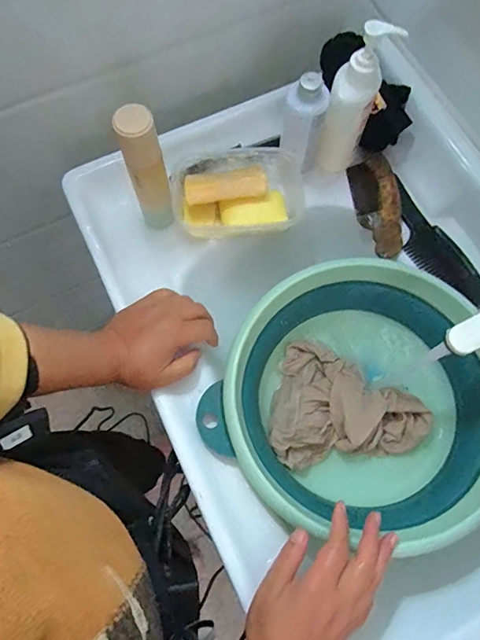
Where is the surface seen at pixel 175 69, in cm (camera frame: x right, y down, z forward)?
(-8.8, -34.5, 61.4)

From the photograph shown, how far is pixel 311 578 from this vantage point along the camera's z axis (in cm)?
38.8

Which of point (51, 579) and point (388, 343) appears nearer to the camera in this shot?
point (51, 579)

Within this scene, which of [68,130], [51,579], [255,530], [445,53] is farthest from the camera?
[68,130]

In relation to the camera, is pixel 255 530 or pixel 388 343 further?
pixel 388 343

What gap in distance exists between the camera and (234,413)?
477 millimetres

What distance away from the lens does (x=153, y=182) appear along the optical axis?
485mm

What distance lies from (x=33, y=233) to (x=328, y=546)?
66.5cm

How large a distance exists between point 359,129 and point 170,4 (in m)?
0.280

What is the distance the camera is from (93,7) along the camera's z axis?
508mm

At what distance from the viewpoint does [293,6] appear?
23.80 inches

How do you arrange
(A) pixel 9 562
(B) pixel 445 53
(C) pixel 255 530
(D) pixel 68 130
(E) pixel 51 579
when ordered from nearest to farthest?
(A) pixel 9 562 → (E) pixel 51 579 → (C) pixel 255 530 → (B) pixel 445 53 → (D) pixel 68 130

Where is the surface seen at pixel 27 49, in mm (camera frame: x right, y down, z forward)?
(-242, -307, 506)

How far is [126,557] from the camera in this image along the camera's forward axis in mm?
350

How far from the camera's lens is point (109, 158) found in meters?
0.566

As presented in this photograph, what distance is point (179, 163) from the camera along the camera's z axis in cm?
56.1

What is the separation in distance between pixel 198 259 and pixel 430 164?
32.5 cm

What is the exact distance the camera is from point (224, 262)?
58.2cm

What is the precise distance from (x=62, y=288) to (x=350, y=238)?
0.600m

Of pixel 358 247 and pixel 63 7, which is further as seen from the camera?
pixel 358 247

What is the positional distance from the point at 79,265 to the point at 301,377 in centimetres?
53.8

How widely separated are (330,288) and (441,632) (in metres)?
0.381

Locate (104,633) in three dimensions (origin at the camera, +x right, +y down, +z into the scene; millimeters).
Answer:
(-82, 189, 269)
